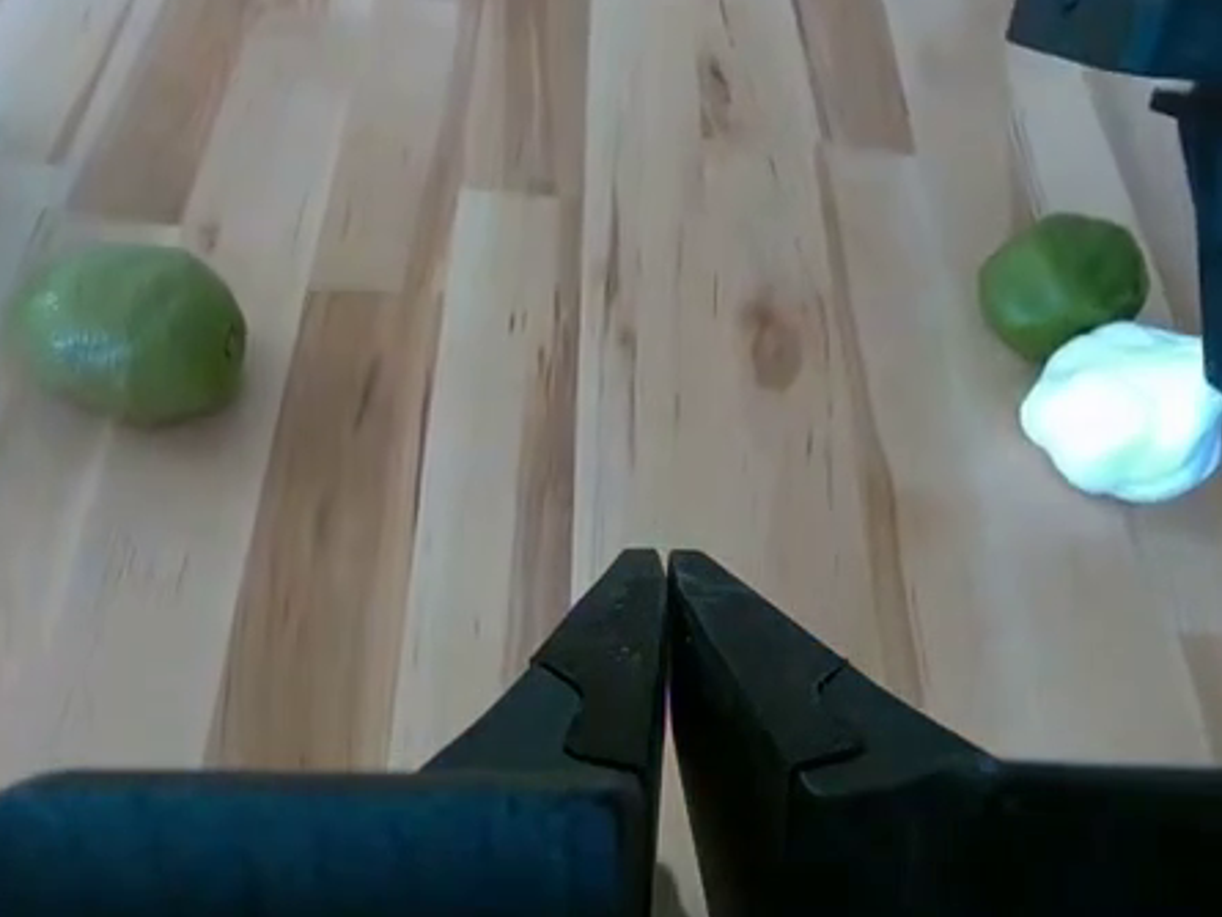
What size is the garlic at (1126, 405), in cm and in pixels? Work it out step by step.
Actual size ≈ 5.1 cm
Edges: (1107, 494), (1144, 328)
Size in the image = √((1144 − 1107)² + (494 − 328)²) = 170 px
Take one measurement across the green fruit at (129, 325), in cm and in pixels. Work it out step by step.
Actual size ≈ 4.7 cm
Edges: (129, 245), (129, 421)
Size in the image = 421 − 245 = 176 px
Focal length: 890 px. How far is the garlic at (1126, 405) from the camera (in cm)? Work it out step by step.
Depth = focal length × actual size / size in the image = 890 × 5.1 / 170 = 26.7 cm
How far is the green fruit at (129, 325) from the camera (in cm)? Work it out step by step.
Depth = focal length × actual size / size in the image = 890 × 4.7 / 176 = 23.8 cm
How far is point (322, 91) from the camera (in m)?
0.326
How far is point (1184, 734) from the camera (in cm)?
24.7
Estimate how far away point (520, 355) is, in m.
0.281
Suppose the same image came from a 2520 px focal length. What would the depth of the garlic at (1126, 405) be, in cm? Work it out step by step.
Depth = focal length × actual size / size in the image = 2520 × 5.1 / 170 = 75.6 cm
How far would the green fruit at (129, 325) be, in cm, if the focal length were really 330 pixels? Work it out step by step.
Depth = focal length × actual size / size in the image = 330 × 4.7 / 176 = 8.8 cm
